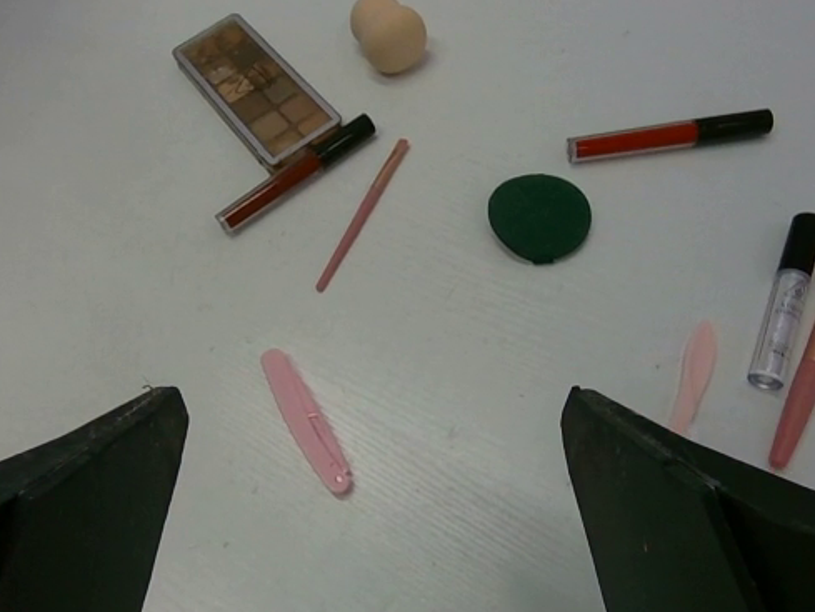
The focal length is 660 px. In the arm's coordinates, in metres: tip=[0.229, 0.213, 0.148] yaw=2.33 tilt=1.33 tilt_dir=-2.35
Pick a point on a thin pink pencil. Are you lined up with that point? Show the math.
Thin pink pencil: at (395, 159)
Spot straight below the gripper: (423, 517)
Offset right in the image ≈ -0.009 m
Offset up in the image ≈ 0.193 m
Image right, in the arm's axes = (cos(yaw), sin(yaw)) = (cos(2.33), sin(2.33)) = (-0.688, 0.725)
Image up, in the arm's axes = (-sin(yaw), cos(yaw)) = (-0.725, -0.688)
Move = offset right × image right + offset up × image up = -0.009 × (-0.688, 0.725) + 0.193 × (-0.725, -0.688) = (-0.134, -0.139) m
New position = tip + move = (0.229, 0.213) + (-0.134, -0.139) = (0.095, 0.074) m
Distance to move = √((-0.134)² + (-0.139)²) = 0.193 m
Lined up (within 0.02 m)? 0.193 ≥ 0.02, so no
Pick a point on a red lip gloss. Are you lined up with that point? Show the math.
Red lip gloss: at (729, 129)
Spot straight below the gripper: (423, 517)
Offset right in the image ≈ 0.165 m
Offset up in the image ≈ 0.188 m
Image right, in the arm's axes = (cos(yaw), sin(yaw)) = (cos(2.33), sin(2.33)) = (-0.688, 0.725)
Image up, in the arm's axes = (-sin(yaw), cos(yaw)) = (-0.725, -0.688)
Move = offset right × image right + offset up × image up = 0.165 × (-0.688, 0.725) + 0.188 × (-0.725, -0.688) = (-0.250, -0.010) m
New position = tip + move = (0.229, 0.213) + (-0.250, -0.010) = (-0.021, 0.203) m
Distance to move = √((-0.250)² + (-0.010)²) = 0.250 m
Lined up (within 0.02 m)? 0.250 ≥ 0.02, so no
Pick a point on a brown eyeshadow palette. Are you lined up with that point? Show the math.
Brown eyeshadow palette: at (262, 97)
Spot straight below the gripper: (423, 517)
Offset right in the image ≈ -0.089 m
Offset up in the image ≈ 0.247 m
Image right, in the arm's axes = (cos(yaw), sin(yaw)) = (cos(2.33), sin(2.33)) = (-0.688, 0.725)
Image up, in the arm's axes = (-sin(yaw), cos(yaw)) = (-0.725, -0.688)
Move = offset right × image right + offset up × image up = -0.089 × (-0.688, 0.725) + 0.247 × (-0.725, -0.688) = (-0.118, -0.234) m
New position = tip + move = (0.229, 0.213) + (-0.118, -0.234) = (0.111, -0.021) m
Distance to move = √((-0.118)² + (-0.234)²) = 0.262 m
Lined up (within 0.02 m)? 0.262 ≥ 0.02, so no
